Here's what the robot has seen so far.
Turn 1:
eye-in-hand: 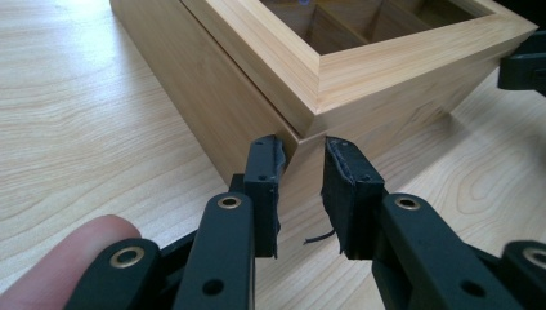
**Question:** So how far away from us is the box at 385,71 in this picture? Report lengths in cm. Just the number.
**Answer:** 10.7

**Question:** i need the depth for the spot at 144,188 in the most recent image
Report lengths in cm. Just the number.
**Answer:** 15.1

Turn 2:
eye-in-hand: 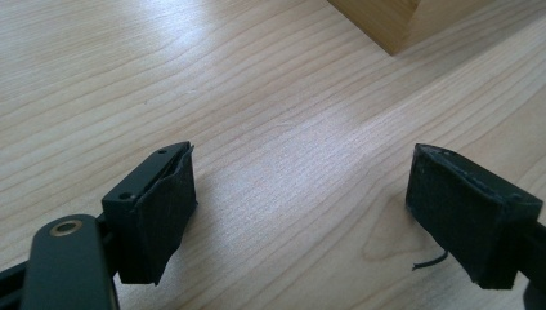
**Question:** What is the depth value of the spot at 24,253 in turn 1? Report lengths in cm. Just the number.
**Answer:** 12.1

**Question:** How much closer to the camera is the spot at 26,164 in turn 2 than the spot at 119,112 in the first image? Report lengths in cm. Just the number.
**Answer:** 6.2

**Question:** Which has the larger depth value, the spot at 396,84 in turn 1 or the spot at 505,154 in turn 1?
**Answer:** spot at 505,154 in turn 1

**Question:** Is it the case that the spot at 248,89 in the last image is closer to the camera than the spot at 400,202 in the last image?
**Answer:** nope

